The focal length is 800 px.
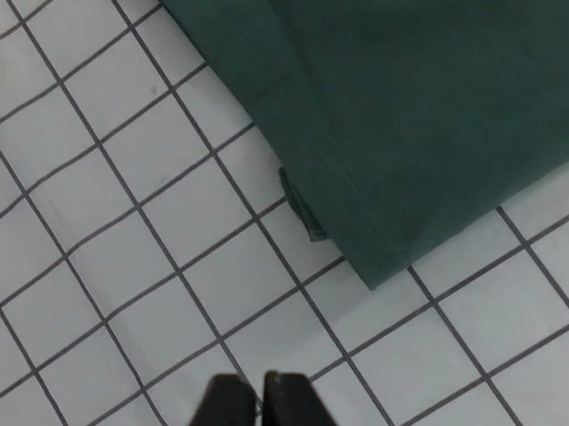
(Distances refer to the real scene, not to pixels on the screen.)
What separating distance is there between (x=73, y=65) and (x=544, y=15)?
0.755 ft

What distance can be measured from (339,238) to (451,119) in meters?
0.070

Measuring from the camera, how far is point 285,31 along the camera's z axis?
39.1cm

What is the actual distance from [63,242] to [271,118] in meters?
0.124

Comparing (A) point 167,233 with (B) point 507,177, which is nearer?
(B) point 507,177

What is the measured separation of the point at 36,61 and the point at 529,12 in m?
0.245

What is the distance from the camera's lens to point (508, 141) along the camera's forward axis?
13.44 inches

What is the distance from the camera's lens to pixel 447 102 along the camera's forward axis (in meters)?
0.357

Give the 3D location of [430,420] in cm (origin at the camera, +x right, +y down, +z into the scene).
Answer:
(6.6, 9.4, 36.7)

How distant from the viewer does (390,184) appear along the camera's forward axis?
35.0 cm

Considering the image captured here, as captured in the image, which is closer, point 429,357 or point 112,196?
point 429,357

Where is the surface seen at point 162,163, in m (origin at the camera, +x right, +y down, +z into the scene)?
(-0.062, -0.025, 0.403)

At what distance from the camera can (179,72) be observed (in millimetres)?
406

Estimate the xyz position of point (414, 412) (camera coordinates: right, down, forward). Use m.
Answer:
(0.059, 0.091, 0.369)

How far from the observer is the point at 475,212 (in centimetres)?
35.2

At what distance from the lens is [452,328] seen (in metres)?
0.369

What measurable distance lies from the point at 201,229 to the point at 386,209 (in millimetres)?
99

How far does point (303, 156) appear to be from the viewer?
386 mm

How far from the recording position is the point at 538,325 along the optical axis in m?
0.362

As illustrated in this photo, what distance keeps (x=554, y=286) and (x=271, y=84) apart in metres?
0.160

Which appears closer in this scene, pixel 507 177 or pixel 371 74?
pixel 507 177
